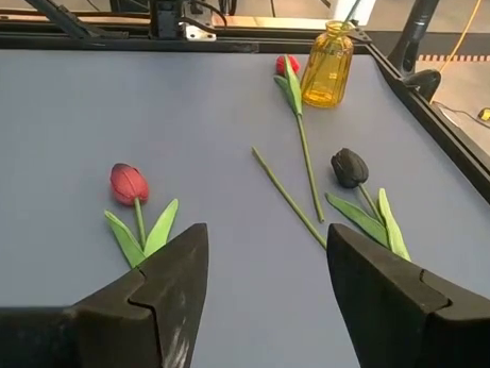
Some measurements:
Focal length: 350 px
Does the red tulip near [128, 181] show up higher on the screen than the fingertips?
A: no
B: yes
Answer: B
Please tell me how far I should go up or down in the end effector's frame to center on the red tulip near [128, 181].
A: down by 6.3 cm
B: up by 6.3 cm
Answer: A
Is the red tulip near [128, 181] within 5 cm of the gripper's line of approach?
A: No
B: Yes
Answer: A
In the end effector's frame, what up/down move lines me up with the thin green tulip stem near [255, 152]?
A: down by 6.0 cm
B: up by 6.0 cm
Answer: A
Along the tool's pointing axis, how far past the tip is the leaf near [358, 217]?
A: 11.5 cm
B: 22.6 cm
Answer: B
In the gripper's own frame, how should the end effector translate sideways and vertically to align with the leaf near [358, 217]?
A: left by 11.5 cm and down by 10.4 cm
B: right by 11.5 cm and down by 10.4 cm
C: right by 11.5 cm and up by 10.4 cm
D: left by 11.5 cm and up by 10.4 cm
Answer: B
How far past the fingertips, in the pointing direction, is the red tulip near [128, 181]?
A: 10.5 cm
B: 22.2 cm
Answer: B
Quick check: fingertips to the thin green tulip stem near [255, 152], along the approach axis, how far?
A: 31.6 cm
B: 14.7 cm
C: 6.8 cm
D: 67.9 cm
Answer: A
